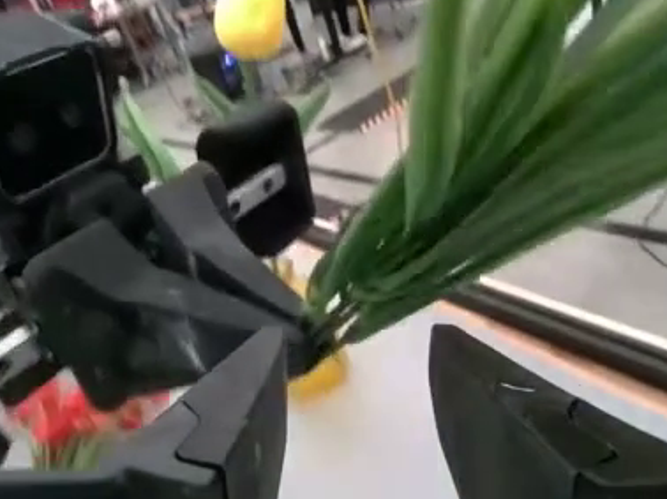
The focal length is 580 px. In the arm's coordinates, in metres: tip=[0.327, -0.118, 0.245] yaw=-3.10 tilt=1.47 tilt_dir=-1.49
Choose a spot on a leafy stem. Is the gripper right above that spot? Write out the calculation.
Leafy stem: pixel (509, 147)
Where the gripper would land: below the picture
Offset right in the picture: about 0.035 m
Offset up in the picture: about 0.011 m
Picture right, in the arm's axes = (cos(yaw), sin(yaw)) = (cos(-3.10), sin(-3.10)) = (-0.999, -0.042)
Picture up, in the arm's axes = (-sin(yaw), cos(yaw)) = (0.042, -0.999)
Move = offset right * picture right + offset up * picture up = 0.035 * (-0.999, -0.042) + 0.011 * (0.042, -0.999) = (-0.035, -0.012) m
New position = tip + move = (0.327, -0.118) + (-0.035, -0.012) = (0.292, -0.130) m
Length of the move = sqrt((-0.035)^2 + (-0.012)^2) = 0.037 m
Lined up (within 0.02 m)? 0.037 >= 0.02, so no
